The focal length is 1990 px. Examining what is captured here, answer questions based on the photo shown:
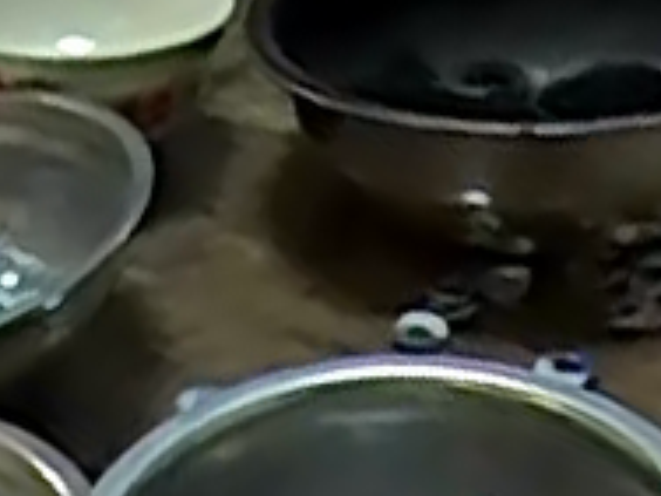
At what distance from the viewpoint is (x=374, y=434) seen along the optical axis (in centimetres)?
59.7

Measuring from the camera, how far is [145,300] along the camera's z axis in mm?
779

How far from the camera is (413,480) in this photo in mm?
603

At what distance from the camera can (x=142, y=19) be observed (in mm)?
878

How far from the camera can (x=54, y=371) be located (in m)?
0.705

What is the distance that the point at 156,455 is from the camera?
0.549m

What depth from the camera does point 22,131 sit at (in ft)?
2.582

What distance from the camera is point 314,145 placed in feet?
2.638
